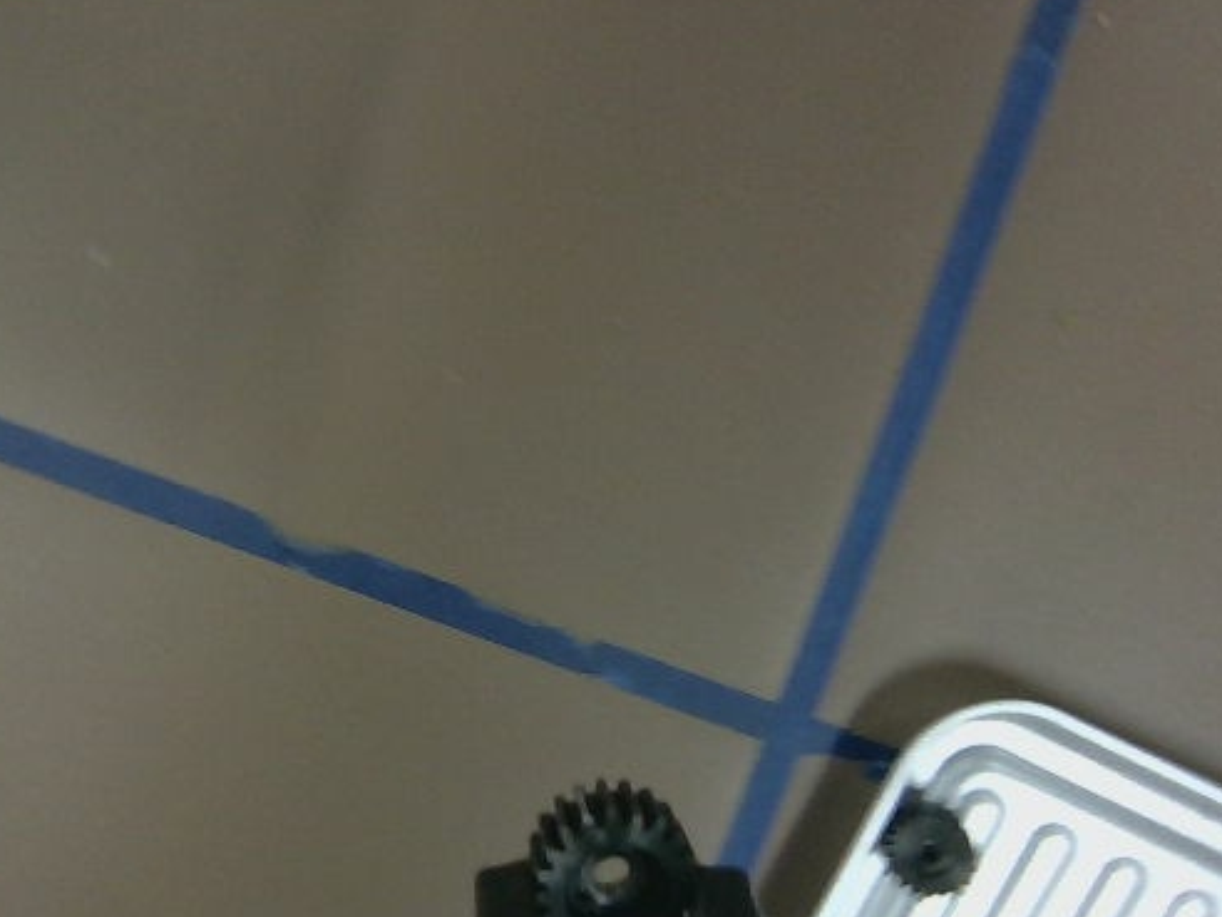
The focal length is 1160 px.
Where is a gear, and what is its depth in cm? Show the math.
Pixel: (612, 853)
Opposite edges: (541, 900), (686, 842)
Apparent size = sqrt((686 - 541)**2 + (900 - 842)**2) = 156 px
True size ~ 2.0 cm
Depth = focal length * true size / apparent size = 1160 * 2.0 / 156 = 14.9 cm
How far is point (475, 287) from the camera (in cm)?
26.6
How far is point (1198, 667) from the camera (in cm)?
28.0
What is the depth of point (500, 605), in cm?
27.8
